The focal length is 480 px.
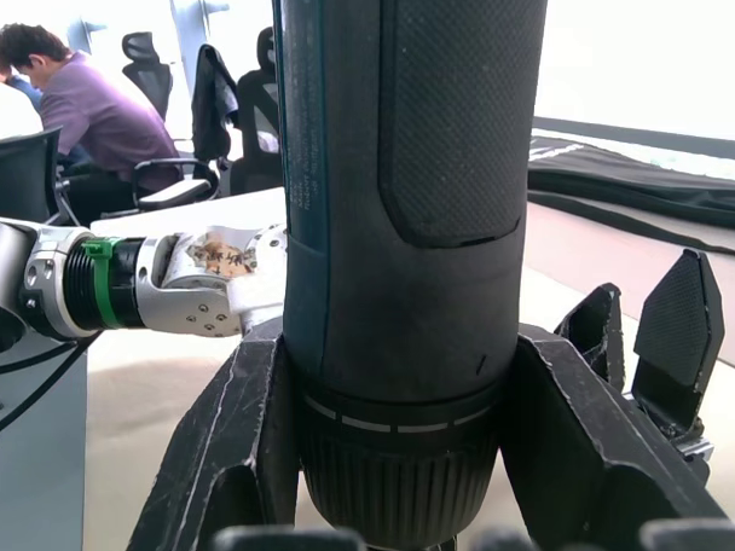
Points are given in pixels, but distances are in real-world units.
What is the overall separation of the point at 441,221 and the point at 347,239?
12mm

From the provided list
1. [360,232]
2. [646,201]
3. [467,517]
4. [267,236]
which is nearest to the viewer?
[360,232]

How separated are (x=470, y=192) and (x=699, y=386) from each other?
173mm

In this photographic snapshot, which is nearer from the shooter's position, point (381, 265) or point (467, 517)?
point (381, 265)

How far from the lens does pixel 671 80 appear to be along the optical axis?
81.9 centimetres

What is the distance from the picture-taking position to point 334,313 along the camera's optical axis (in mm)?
66

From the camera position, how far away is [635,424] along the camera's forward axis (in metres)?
0.061

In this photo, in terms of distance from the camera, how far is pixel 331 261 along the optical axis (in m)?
0.064

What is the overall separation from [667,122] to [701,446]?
817mm

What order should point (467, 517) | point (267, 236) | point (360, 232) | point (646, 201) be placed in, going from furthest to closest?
point (646, 201) > point (267, 236) > point (467, 517) > point (360, 232)

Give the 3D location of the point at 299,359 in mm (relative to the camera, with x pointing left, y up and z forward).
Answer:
(11, -13, 74)

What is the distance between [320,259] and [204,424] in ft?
0.088

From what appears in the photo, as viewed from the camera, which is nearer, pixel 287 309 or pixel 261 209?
pixel 287 309

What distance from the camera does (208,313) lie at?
0.899ft

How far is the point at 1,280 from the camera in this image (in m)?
0.258

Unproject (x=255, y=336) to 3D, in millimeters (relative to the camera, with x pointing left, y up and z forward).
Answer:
(19, -10, 81)

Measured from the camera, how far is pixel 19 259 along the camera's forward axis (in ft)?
0.884

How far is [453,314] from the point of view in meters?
0.065

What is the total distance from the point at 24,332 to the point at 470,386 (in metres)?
0.306

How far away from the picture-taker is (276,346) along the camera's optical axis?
0.251 ft

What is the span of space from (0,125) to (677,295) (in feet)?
5.262

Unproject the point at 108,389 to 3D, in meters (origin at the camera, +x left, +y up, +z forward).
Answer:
(0.167, -0.074, 0.304)

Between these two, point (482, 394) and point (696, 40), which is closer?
point (482, 394)
